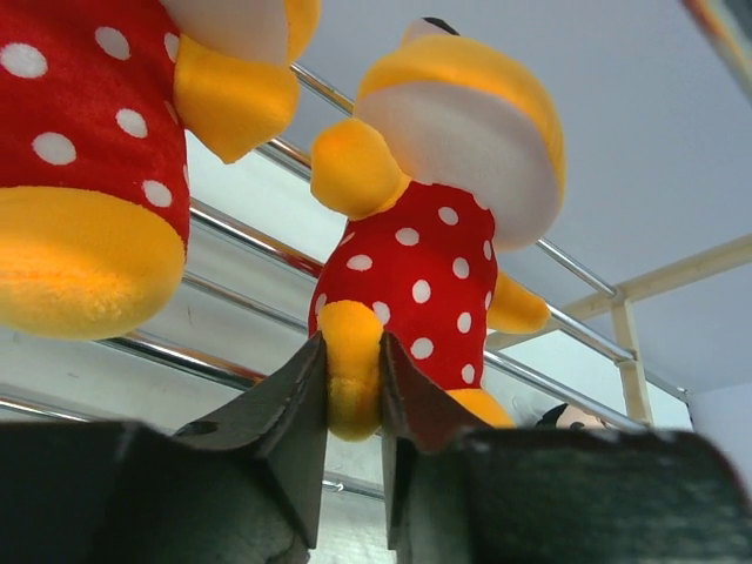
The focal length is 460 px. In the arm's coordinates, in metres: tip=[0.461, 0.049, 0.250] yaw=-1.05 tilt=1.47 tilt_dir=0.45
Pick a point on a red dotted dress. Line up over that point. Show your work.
Red dotted dress: pixel (416, 261)
Spot straight below the gripper: (358, 340)
Offset right in the picture ≈ 0.009 m
Offset up in the picture ≈ 0.024 m
Picture right, in the arm's axes = (cos(yaw), sin(yaw)) = (cos(-1.05), sin(-1.05)) = (0.498, -0.867)
Picture up, in the arm's axes = (-sin(yaw), cos(yaw)) = (0.867, 0.498)
Move = offset right · picture right + offset up · picture up = 0.009 · (0.498, -0.867) + 0.024 · (0.867, 0.498) = (0.025, 0.004) m
New position = tip + move = (0.461, 0.049) + (0.025, 0.004) = (0.486, 0.053) m
Length of the move = √(0.025² + 0.004²) = 0.025 m
Already lined up (within 0.02 m)? 0.025 ≥ 0.02, so no
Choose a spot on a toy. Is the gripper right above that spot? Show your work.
Toy: pixel (106, 81)
Spot straight below the gripper: (358, 340)
Offset right in the picture ≈ -0.089 m
Offset up in the picture ≈ 0.036 m
Picture right, in the arm's axes = (cos(yaw), sin(yaw)) = (cos(-1.05), sin(-1.05)) = (0.498, -0.867)
Picture up, in the arm's axes = (-sin(yaw), cos(yaw)) = (0.867, 0.498)
Move = offset right · picture right + offset up · picture up = -0.089 · (0.498, -0.867) + 0.036 · (0.867, 0.498) = (-0.013, 0.095) m
New position = tip + move = (0.461, 0.049) + (-0.013, 0.095) = (0.448, 0.144) m
Length of the move = √((-0.013)² + 0.095²) = 0.096 m
Lined up (within 0.02 m)? 0.096 ≥ 0.02, so no
